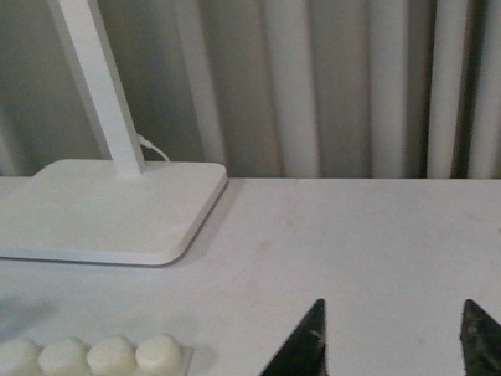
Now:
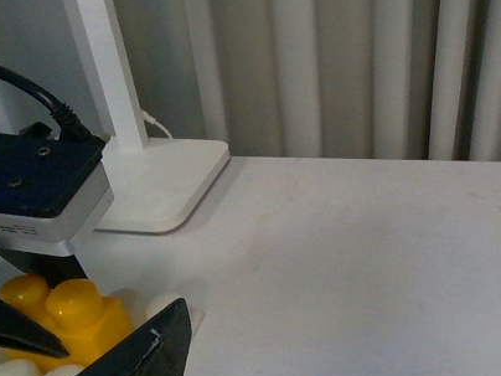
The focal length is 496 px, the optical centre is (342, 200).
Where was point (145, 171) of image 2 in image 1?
[143, 198]
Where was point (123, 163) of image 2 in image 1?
[120, 190]
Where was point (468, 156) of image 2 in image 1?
[466, 173]
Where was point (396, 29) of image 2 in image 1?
[392, 47]
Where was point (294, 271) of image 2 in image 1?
[294, 304]
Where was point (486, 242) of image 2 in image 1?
[486, 269]
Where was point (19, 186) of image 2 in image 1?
moved
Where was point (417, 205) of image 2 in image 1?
[416, 228]
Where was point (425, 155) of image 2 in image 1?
[424, 172]
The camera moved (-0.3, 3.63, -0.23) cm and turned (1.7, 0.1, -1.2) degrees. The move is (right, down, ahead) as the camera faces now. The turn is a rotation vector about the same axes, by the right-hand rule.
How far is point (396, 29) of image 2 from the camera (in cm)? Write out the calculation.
Match in image 1: (392, 47)
Lens distortion: small
With the camera's turn undone = (392, 47) rotated by (-1.7, -0.1, 1.2) degrees = (394, 64)
Parallax in y = 64 − 29 = 35 px
Pixels from centre = 64 − 200 = -136 px
Depth = (focal length × move down − pixels from centre × move ahead) ÷ parallax = (496 × 3.63 − (-136) × (-0.23)) ÷ 35 = (1800.48 − 31.28) ÷ 35 = 1769.2 ÷ 35 = 50.5 cm
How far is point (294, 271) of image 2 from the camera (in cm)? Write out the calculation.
Match in image 1: (294, 304)
Lens distortion: small
With the camera's turn undone = (294, 304) rotated by (-1.7, -0.1, 1.2) degrees = (290, 318)
Parallax in y = 318 − 271 = 47 px
Pixels from centre = 318 − 200 = 118 px
Depth = (focal length × move down − pixels from centre × move ahead) ÷ parallax = (496 × 3.63 − 118 × (-0.23)) ÷ 47 = (1800.48 − (-27.14)) ÷ 47 = 1827.62 ÷ 47 = 38.9 cm
